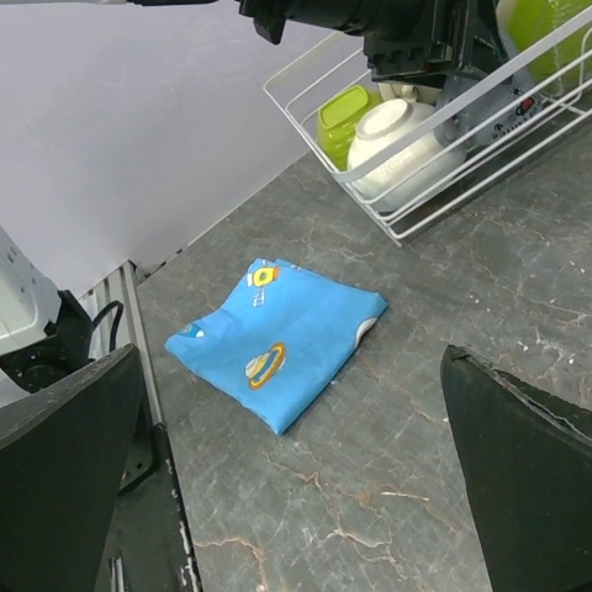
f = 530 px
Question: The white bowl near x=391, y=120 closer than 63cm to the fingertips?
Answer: Yes

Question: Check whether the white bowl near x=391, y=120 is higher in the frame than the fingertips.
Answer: Yes

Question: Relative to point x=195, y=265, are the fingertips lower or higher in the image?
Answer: Lower

